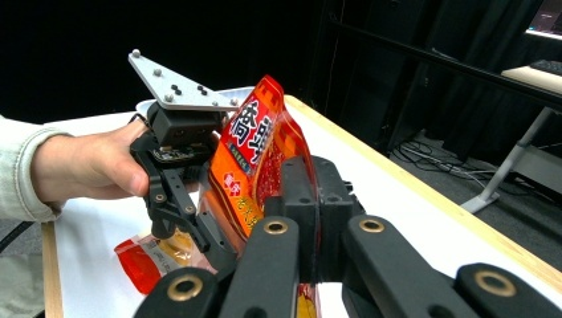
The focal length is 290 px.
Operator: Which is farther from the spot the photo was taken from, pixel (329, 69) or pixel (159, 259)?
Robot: Pixel (329, 69).
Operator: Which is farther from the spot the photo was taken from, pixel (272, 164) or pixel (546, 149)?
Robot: Pixel (546, 149).
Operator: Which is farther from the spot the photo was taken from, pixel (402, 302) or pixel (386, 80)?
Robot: Pixel (386, 80).
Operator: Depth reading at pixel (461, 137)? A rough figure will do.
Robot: 2.0 m.
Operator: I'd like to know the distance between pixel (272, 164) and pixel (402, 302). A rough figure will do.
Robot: 0.1 m.
